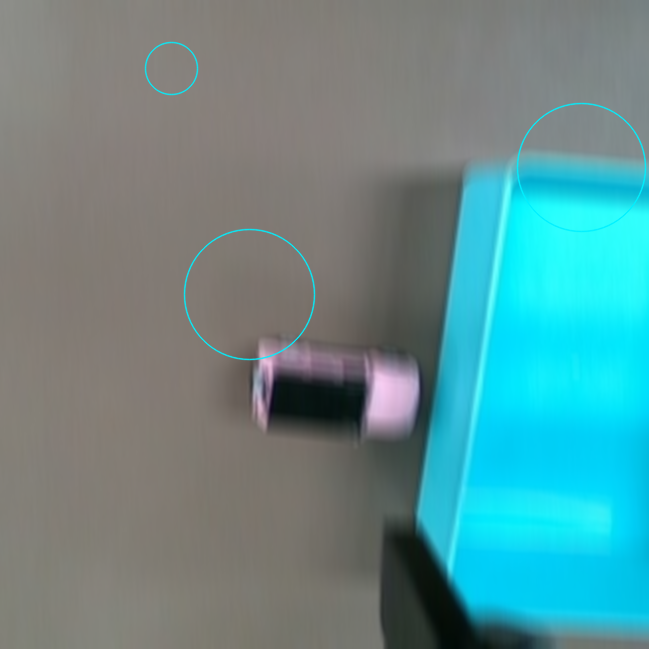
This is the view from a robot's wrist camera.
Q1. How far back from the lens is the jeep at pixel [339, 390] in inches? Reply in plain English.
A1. The jeep at pixel [339, 390] lies at roughly 21.9 inches from the camera.

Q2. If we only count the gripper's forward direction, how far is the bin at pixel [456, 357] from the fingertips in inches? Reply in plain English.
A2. Looking down the gripper's axis, the fingertips are behind the bin at pixel [456, 357] by 14.9 inches.

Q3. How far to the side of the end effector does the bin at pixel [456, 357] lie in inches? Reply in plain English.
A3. Taken left-right from the claw, the bin at pixel [456, 357] is located 7.4 inches right.

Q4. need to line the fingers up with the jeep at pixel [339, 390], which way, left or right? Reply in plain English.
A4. Horizontally, the jeep at pixel [339, 390] is offset from the gripper to the right.

